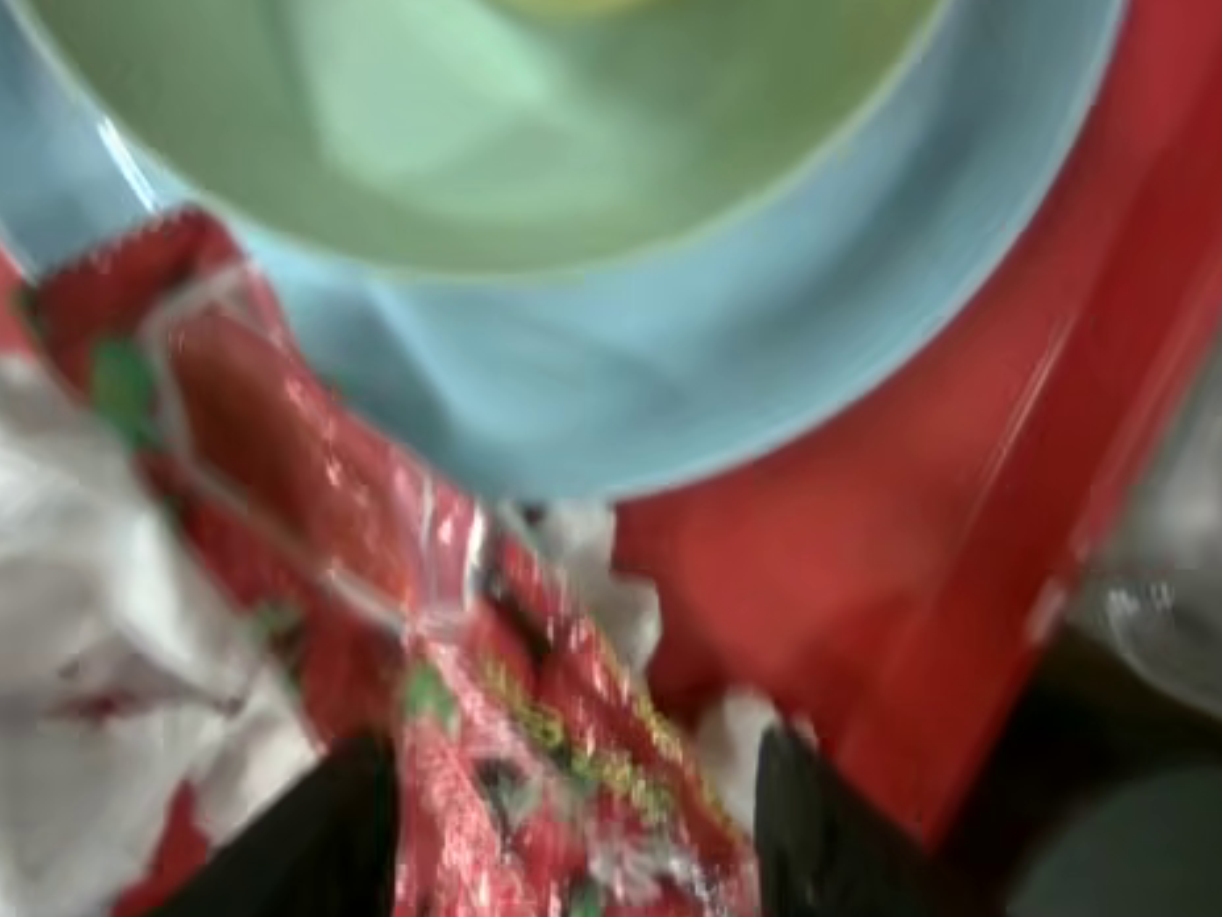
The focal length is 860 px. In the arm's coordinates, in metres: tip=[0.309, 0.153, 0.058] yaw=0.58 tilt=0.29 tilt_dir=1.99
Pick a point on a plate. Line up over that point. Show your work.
Plate: pixel (646, 415)
Where the gripper would land: (568, 671)
Offset right in the image ≈ 0.014 m
Offset up in the image ≈ 0.034 m
Image right, in the arm's axes = (cos(yaw), sin(yaw)) = (cos(0.58), sin(0.58)) = (0.836, 0.548)
Image up, in the arm's axes = (-sin(yaw), cos(yaw)) = (-0.548, 0.836)
Move = offset right * image right + offset up * image up = 0.014 * (0.836, 0.548) + 0.034 * (-0.548, 0.836) = (-0.007, 0.036) m
New position = tip + move = (0.309, 0.153) + (-0.007, 0.036) = (0.302, 0.189) m
Distance to move = sqrt((-0.007)^2 + 0.036^2) = 0.037 m
Lined up before the move (within 0.02 m)? 0.037 >= 0.02, so no
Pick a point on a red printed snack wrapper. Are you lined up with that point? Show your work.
Red printed snack wrapper: pixel (570, 833)
Where the gripper would land: (568, 671)
Offset right in the image ≈ 0.000 m
Offset up in the image ≈ -0.024 m
Image right, in the arm's axes = (cos(yaw), sin(yaw)) = (cos(0.58), sin(0.58)) = (0.836, 0.548)
Image up, in the arm's axes = (-sin(yaw), cos(yaw)) = (-0.548, 0.836)
Move = offset right * image right + offset up * image up = 0.000 * (0.836, 0.548) + (-0.024) * (-0.548, 0.836) = (0.013, -0.020) m
New position = tip + move = (0.309, 0.153) + (0.013, -0.020) = (0.322, 0.133) m
Distance to move = sqrt(0.013^2 + (-0.020)^2) = 0.024 m
Lined up (within 0.02 m)? 0.024 >= 0.02, so no
